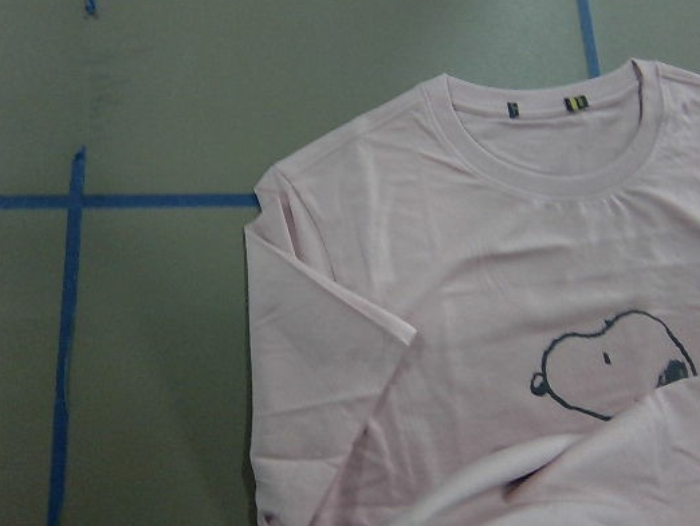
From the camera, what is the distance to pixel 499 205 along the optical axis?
46.7 centimetres

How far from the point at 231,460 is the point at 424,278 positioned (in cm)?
18.2

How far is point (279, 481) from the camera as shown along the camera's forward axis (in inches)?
16.28

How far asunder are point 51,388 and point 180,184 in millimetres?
165

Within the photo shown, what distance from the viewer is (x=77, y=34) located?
47.6 centimetres

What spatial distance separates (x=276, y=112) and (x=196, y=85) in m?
0.065

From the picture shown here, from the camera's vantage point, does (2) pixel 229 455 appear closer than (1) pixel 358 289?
Yes

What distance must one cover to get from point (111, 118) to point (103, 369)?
0.605 ft

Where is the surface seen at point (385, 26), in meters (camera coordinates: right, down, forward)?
(0.028, -0.189, 0.495)

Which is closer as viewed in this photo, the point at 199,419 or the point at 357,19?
the point at 199,419

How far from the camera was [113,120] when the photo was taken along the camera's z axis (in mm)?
463

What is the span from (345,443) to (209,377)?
0.102 meters

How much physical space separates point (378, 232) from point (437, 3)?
0.656 feet

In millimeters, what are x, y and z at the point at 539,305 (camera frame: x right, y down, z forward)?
(137, 31, 453)

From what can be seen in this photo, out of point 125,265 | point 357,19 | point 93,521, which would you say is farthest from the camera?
point 357,19

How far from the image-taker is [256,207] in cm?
45.6

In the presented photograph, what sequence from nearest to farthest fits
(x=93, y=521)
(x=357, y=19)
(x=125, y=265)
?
(x=93, y=521), (x=125, y=265), (x=357, y=19)

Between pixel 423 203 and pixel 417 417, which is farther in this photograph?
pixel 423 203

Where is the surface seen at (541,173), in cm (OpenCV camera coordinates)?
(14.6, -6.8, 47.5)

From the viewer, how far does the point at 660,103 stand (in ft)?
1.622

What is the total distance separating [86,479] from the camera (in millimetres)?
408

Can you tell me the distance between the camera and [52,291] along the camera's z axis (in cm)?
43.3

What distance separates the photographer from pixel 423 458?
42.4cm
